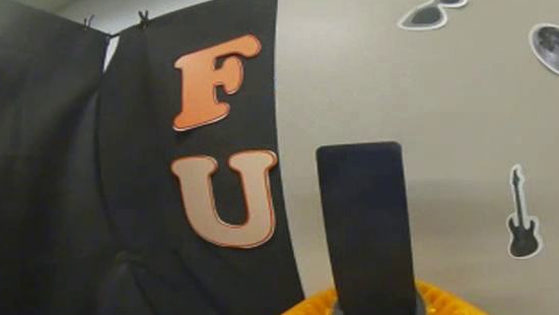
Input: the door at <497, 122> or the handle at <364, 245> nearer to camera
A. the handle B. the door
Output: A
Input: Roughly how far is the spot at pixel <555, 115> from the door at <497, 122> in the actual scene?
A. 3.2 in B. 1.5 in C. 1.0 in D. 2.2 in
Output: B
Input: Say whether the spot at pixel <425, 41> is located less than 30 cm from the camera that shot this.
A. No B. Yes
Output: B
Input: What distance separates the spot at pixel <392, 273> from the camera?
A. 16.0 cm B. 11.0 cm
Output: B
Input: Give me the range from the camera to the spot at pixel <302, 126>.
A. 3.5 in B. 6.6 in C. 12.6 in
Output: B
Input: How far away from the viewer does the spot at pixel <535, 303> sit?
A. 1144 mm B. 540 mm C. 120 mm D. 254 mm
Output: C
